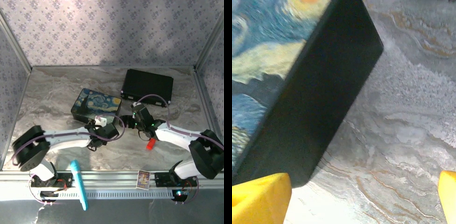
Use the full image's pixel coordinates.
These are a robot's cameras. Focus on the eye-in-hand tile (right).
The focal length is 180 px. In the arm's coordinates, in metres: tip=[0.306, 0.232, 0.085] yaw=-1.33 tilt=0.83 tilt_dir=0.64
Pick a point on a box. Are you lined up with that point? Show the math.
Box: pixel (306, 93)
Spot straight below the gripper: (396, 176)
Gap right in the image: about -0.041 m
Gap up in the image: about 0.056 m
Image right, in the arm's axes = (cos(yaw), sin(yaw)) = (cos(-1.33), sin(-1.33)) = (0.238, -0.971)
Image up, in the arm's axes = (-sin(yaw), cos(yaw)) = (0.971, 0.238)
Move = gap right * image right + gap up * image up = -0.041 * (0.238, -0.971) + 0.056 * (0.971, 0.238) = (0.045, 0.053) m
Target = tip + move = (0.306, 0.232) + (0.045, 0.053) = (0.351, 0.285) m
Length of the move = sqrt(0.045^2 + 0.053^2) = 0.070 m
Lined up (within 0.02 m)? 0.070 >= 0.02, so no
